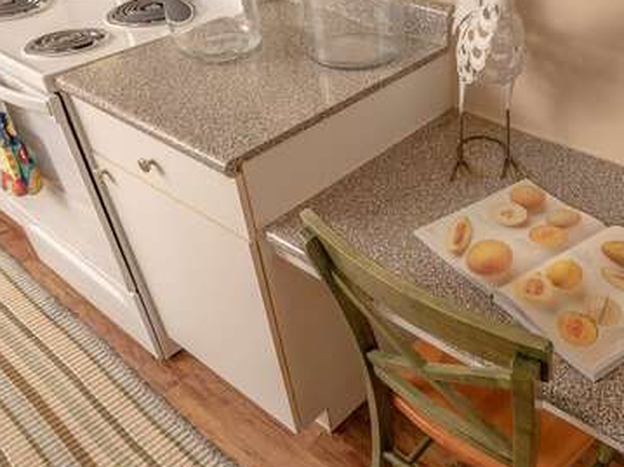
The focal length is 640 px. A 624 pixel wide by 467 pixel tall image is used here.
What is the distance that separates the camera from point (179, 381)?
189cm

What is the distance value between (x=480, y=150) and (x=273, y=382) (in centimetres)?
70

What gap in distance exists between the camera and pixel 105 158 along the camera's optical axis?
58.8 inches

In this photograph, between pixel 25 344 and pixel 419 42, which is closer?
pixel 419 42

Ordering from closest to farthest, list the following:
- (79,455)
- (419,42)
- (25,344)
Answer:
(419,42) < (79,455) < (25,344)

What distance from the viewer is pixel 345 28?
1522mm

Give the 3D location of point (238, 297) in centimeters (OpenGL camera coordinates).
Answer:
(-15, -14, -137)

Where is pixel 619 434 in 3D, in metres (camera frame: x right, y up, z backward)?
(0.38, -0.25, -0.74)

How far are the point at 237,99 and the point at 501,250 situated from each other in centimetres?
60

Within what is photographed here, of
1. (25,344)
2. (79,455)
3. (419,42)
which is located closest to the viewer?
(419,42)

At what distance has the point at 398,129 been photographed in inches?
53.8

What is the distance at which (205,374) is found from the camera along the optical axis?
1.89 m

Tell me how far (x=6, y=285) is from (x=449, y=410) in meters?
1.80

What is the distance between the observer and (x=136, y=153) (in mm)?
1371

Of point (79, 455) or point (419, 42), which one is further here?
point (79, 455)

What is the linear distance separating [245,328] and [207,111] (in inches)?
18.6

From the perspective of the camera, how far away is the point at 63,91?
1425 mm

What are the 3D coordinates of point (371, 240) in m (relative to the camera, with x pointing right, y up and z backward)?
(0.10, -0.01, -1.11)

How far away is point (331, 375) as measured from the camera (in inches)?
60.6

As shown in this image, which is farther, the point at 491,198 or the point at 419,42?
the point at 419,42

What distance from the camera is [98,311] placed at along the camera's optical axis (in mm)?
2169

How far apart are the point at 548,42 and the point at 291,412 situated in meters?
0.98

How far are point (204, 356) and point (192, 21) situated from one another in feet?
2.71
